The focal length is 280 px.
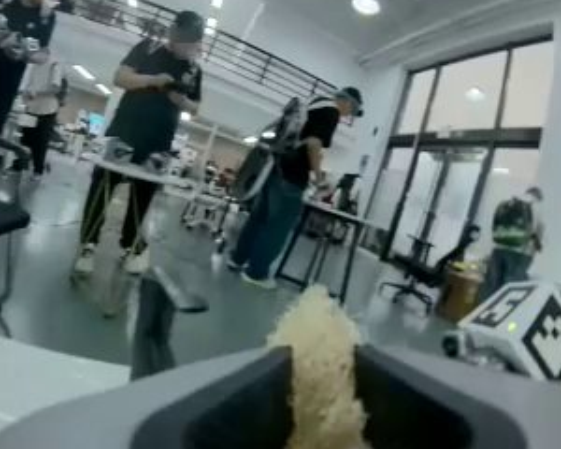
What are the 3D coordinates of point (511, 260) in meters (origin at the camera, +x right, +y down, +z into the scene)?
(2.211, 0.383, 2.206)

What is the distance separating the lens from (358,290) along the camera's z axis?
3024mm

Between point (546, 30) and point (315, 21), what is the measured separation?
5.554 metres

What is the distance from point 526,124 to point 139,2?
8139 mm

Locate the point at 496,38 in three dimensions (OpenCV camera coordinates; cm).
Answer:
(385.1, -340.4, 364.4)

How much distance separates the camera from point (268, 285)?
2346 millimetres

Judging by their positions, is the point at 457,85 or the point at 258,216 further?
the point at 457,85

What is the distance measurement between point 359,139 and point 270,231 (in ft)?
18.486

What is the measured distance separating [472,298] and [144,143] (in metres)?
3.457

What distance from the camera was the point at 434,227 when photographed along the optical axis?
4.693 m

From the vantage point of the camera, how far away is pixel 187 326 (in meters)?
1.409

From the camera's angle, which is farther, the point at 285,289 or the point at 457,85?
the point at 457,85

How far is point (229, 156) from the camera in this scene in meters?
7.302

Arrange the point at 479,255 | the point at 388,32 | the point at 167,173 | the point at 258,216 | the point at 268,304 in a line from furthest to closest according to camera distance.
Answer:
the point at 388,32 → the point at 479,255 → the point at 258,216 → the point at 268,304 → the point at 167,173

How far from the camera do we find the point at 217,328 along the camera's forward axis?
1.479 metres

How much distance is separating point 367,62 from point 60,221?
25.787 ft

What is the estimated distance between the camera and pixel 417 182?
17.382 ft

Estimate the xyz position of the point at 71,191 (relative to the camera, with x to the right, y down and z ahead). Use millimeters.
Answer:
(-2668, -387, 3239)

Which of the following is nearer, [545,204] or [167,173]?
[167,173]

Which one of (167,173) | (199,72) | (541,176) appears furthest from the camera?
(541,176)

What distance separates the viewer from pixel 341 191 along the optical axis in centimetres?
636.3

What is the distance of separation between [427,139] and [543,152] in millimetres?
2596

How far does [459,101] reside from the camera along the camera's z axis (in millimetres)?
4673
